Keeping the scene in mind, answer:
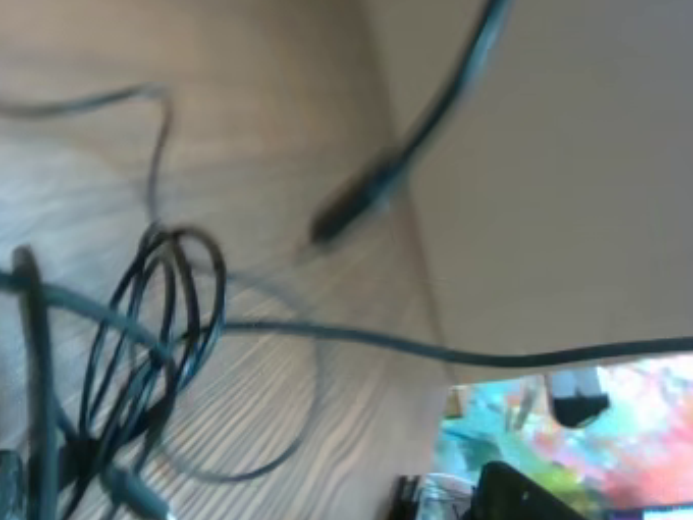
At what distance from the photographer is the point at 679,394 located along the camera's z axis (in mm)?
2344

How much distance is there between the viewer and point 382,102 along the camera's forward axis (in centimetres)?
91.7

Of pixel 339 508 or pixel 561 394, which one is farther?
pixel 561 394

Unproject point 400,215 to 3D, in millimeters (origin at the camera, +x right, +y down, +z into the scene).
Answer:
(69, -60, 904)

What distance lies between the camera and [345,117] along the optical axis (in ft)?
2.348

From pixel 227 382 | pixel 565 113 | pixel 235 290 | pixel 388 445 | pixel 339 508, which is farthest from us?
pixel 565 113

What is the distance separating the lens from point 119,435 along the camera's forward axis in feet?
0.885

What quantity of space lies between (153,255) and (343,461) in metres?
0.279

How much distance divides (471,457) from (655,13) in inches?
79.78

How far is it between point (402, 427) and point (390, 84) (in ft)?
1.651

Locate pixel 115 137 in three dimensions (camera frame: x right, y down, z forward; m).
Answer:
(-0.111, -0.059, 0.306)

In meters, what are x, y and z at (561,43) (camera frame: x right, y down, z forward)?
(0.278, -0.283, 0.904)

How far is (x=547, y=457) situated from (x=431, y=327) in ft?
5.884

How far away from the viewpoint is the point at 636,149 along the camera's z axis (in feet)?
2.994

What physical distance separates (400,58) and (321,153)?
0.411m

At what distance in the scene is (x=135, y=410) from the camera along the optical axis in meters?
0.283

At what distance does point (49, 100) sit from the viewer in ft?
0.868

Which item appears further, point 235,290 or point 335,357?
point 335,357

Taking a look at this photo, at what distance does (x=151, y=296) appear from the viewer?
0.313 meters

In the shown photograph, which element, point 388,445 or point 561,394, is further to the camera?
point 561,394

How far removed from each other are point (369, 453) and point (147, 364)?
13.32 inches

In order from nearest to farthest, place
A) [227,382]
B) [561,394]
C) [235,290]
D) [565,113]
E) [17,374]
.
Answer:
[17,374], [227,382], [235,290], [565,113], [561,394]

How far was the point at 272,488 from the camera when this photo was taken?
0.398 metres
